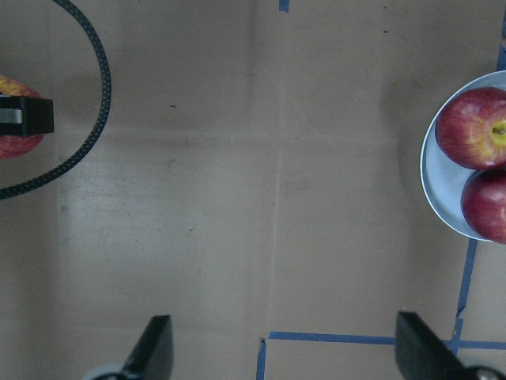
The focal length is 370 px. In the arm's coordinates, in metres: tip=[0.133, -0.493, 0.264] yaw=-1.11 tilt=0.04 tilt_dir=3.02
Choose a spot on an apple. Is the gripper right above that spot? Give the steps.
Apple: at (471, 122)
Going straight down, the gripper lands at: (270, 212)
Offset right in the image ~ 0.184 m
Offset up in the image ~ 0.095 m
Image right, in the arm's axes = (cos(yaw), sin(yaw)) = (cos(-1.11), sin(-1.11)) = (0.445, -0.896)
Image up, in the arm's axes = (-sin(yaw), cos(yaw)) = (0.896, 0.445)
Move = offset right * image right + offset up * image up = 0.184 * (0.445, -0.896) + 0.095 * (0.896, 0.445) = (0.167, -0.123) m
New position = tip + move = (0.133, -0.493) + (0.167, -0.123) = (0.300, -0.616) m
Distance to move = sqrt(0.167**2 + (-0.123)**2) = 0.207 m
Lined up (within 0.02 m)? 0.207 >= 0.02, so no
